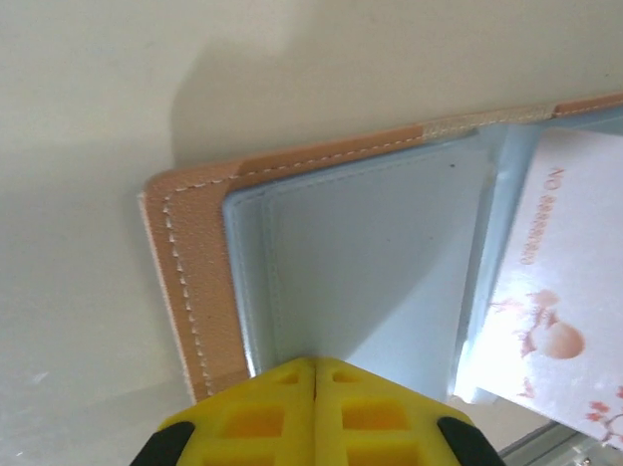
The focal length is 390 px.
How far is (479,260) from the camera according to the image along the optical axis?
105mm

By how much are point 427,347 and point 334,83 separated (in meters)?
0.076

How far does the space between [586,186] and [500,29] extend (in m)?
0.040

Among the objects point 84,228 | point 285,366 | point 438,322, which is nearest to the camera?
point 84,228

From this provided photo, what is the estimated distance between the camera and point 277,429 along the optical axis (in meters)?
0.072

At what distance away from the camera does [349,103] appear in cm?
7.7

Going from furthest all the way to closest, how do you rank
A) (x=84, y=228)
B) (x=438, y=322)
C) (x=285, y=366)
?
(x=438, y=322)
(x=285, y=366)
(x=84, y=228)

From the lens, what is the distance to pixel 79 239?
0.064m

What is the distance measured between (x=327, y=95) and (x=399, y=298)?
0.051 m

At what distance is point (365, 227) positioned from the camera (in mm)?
82

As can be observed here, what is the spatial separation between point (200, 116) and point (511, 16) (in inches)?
2.85

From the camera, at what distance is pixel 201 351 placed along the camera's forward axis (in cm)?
7.9

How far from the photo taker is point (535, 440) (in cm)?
22.0

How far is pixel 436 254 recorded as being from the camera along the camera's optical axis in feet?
0.314

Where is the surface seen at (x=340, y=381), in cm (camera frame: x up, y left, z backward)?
(-3.0, -0.6, -8.0)

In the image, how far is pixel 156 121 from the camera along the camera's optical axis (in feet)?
0.205

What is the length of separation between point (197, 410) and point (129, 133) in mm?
48

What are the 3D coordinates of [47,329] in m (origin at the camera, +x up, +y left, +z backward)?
(-0.017, 0.047, -0.068)

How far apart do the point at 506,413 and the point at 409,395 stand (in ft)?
0.476

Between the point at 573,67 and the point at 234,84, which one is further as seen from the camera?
the point at 573,67

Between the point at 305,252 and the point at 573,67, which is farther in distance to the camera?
the point at 573,67

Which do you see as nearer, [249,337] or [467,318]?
[249,337]

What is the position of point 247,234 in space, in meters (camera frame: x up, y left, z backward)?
(0.000, 0.011, -0.071)
